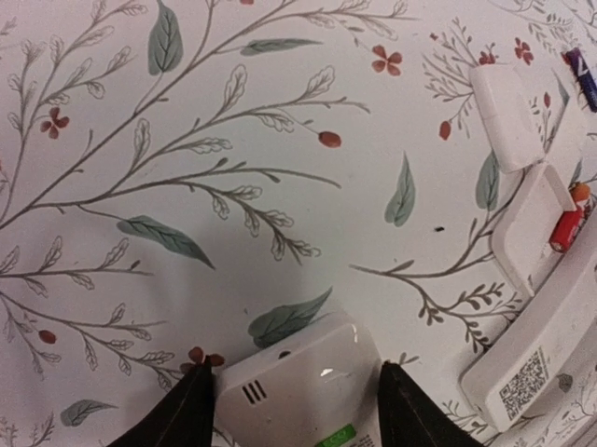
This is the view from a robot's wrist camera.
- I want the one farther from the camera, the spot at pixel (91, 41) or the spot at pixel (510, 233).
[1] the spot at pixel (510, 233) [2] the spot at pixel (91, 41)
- [1] the spot at pixel (510, 233)
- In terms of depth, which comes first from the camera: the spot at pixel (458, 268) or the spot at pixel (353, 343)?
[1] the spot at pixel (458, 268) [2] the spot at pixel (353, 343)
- [2] the spot at pixel (353, 343)
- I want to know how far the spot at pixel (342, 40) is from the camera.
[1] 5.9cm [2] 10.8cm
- [2] 10.8cm
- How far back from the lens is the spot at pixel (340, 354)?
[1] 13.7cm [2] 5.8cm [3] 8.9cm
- [3] 8.9cm
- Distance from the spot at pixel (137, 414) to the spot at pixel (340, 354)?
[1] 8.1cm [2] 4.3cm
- [1] 8.1cm
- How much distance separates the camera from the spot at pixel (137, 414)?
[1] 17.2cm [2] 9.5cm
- [2] 9.5cm
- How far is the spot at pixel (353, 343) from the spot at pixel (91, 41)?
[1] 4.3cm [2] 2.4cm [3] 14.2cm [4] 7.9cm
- [3] 14.2cm
